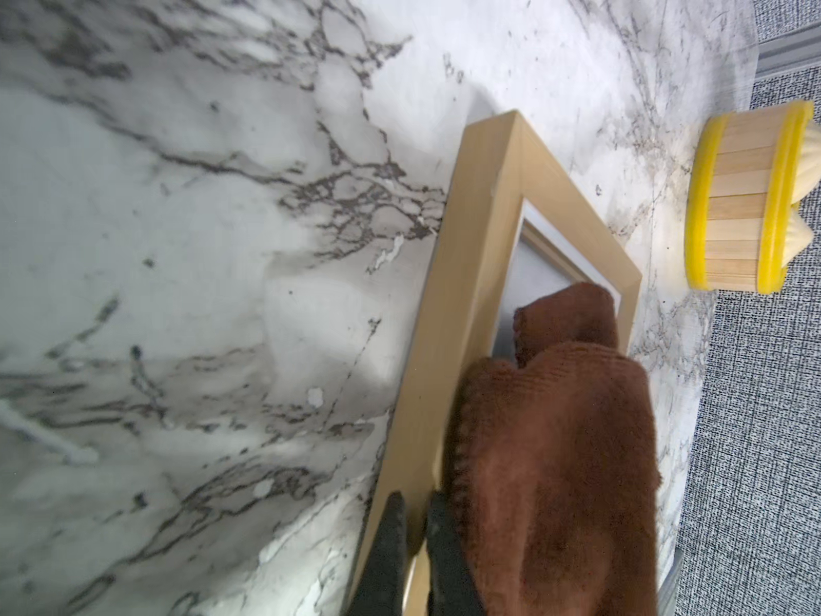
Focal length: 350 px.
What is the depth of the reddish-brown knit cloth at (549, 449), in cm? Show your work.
Real span ≈ 5.7 cm
Opposite edges: (454, 449), (655, 449)
Span in pixels = 655 - 454 = 201 px
Depth = focal length * real span / span in pixels = 350 * 5.7 / 201 = 9.9 cm
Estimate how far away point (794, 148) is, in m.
0.288
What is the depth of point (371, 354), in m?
0.106
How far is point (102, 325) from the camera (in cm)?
6.4
